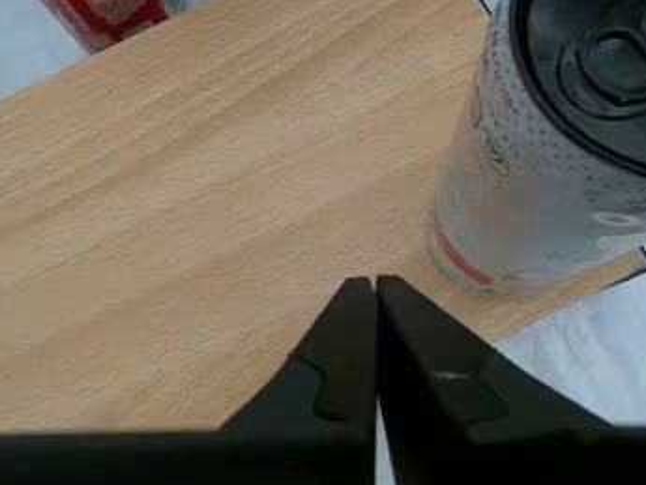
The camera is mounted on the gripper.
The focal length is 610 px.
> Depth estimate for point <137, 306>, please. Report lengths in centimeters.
25.6
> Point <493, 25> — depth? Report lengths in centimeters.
11.5
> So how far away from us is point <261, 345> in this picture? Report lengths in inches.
9.8
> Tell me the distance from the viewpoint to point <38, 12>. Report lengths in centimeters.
33.9
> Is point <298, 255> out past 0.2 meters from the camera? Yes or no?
Yes
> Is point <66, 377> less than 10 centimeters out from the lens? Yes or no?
No
